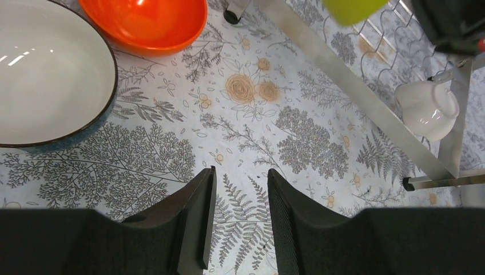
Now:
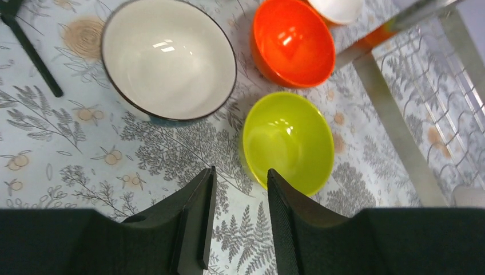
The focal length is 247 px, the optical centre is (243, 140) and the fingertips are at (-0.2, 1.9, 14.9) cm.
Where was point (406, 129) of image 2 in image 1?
[331, 52]
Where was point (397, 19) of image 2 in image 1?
out of view
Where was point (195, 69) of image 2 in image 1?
[70, 67]
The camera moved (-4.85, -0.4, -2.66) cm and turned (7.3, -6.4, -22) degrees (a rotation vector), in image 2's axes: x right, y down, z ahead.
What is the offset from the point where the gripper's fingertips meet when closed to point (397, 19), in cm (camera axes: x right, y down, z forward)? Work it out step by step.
Same point in image 1: out of view, so can't triangulate
Estimated depth ≈ 26.7 cm
Right of the camera ≈ 16.9 cm
Down from the camera ≈ -13.2 cm
Offset = (right, down, depth) − fingertips = (16.9, -13.2, 26.7) − (-0.2, 1.9, 14.9) = (17.1, -15.1, 11.8) cm
If I closed now, would that point be between the fingertips? no
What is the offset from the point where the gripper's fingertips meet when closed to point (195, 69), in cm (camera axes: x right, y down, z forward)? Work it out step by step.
Same point in image 1: (70, 67)
Lens distortion: small
Without the rotation = (70, 67) rotated by (-7.3, 6.4, 22) degrees = (143, 55)
Parallax in x = 143 − 195 = -52 px
Pixels from centre = 143 − 243 = -100 px
Depth = (focal length × move right − pixels from centre × move ahead) / parallax = (247 × (-4.85) − (-100) × (-2.66)) / (-52) = (-1197.95 − 266) / (-52) = -1463.95 / (-52) = 28.2 cm
Right of the camera = (x − centre x) × depth / focal length = (195 − 243) × 28.2 / 247 = -5.5 cm
Down from the camera = (y − centre y) × depth / focal length = (69 − 140) × 28.2 / 247 = -8.1 cm
Offset = (right, down, depth) − fingertips = (-5.5, -8.1, 28.2) − (-0.2, 1.9, 14.9) = (-5.3, -10.0, 13.3) cm
If I closed now, would that point be between the fingertips? no
